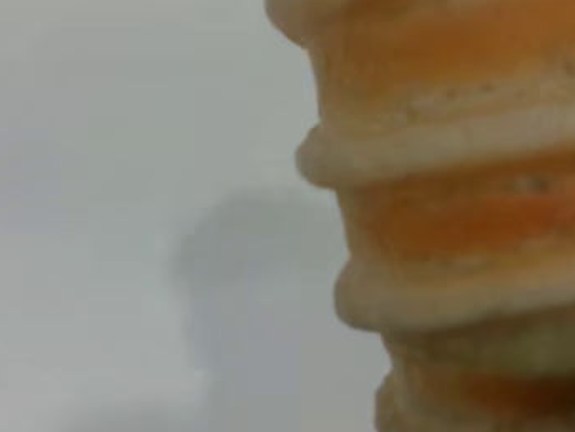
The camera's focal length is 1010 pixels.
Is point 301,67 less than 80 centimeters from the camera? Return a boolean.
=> True
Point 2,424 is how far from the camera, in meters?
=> I'd estimate 0.333 meters.
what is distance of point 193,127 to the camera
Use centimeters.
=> Maybe 36.7 centimeters.
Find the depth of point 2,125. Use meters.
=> It's about 0.362 meters away.
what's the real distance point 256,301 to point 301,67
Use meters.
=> About 0.090 meters.
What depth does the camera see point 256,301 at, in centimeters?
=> That's 35.0 centimeters.
